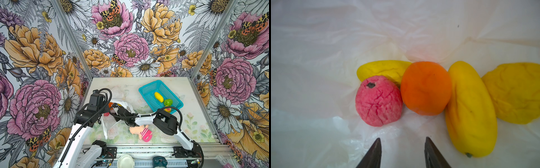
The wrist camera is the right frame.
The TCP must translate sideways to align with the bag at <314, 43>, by 10 inches to the left.
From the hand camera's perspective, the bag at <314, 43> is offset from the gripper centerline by 3 inches up.
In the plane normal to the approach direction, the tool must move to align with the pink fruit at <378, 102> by 1 inch to the left and 1 inch up.
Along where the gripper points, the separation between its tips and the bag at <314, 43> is 10 inches.
